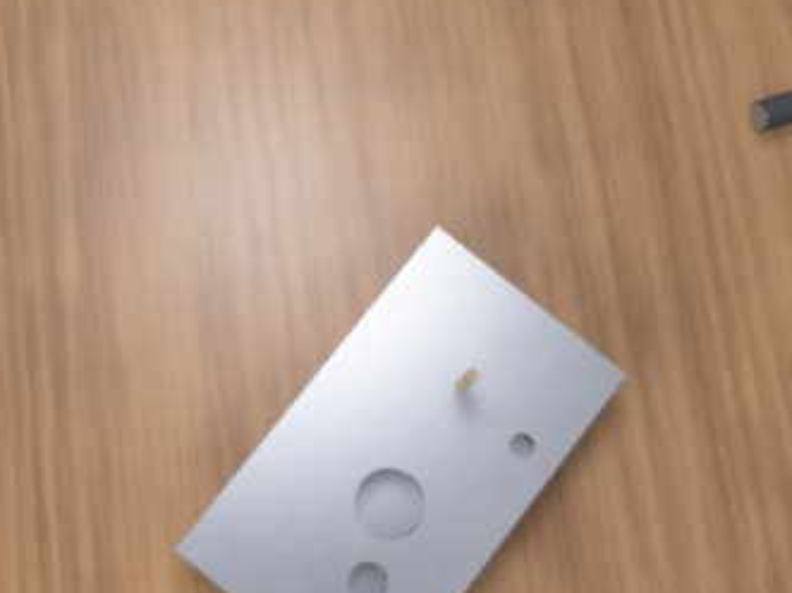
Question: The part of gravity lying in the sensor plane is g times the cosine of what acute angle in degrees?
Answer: approximately 76°

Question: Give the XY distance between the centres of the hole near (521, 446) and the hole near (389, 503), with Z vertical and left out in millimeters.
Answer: approximately 58 mm

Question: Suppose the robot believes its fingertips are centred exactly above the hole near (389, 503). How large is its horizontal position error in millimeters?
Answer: approximately 35 mm

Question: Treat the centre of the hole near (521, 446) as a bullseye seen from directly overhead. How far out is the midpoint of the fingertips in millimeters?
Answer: approximately 88 mm

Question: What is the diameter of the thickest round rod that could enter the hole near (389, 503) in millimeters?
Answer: approximately 28 mm

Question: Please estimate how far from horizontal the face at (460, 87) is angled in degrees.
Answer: approximately 0°

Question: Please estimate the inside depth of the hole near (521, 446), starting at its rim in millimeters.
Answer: approximately 8 mm

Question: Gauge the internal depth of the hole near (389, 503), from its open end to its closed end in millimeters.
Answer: approximately 11 mm

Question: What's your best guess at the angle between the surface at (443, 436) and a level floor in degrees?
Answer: approximately 0°

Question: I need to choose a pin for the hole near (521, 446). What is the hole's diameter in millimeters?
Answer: approximately 10 mm

